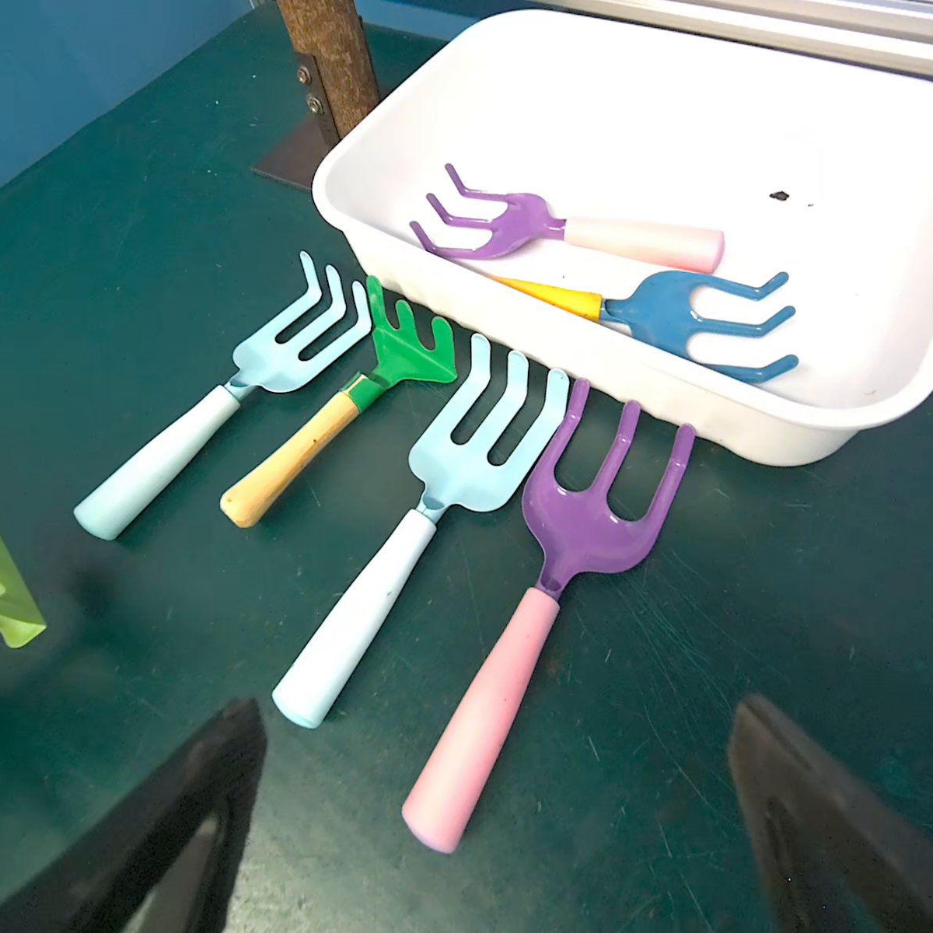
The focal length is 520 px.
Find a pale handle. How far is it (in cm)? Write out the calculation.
Pixel: (452, 779)
Endpoints: (458, 706), (509, 729)
Size in pixels = √((509 − 458)² + (729 − 706)²) = 56 px
Actual size ≈ 2.4 cm
Distance = focal length × actual size ÷ size in pixels = 520 × 2.4 ÷ 56 = 22.3 cm
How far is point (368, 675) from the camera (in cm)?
26.1
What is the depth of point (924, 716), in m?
0.228
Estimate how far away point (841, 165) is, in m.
0.341
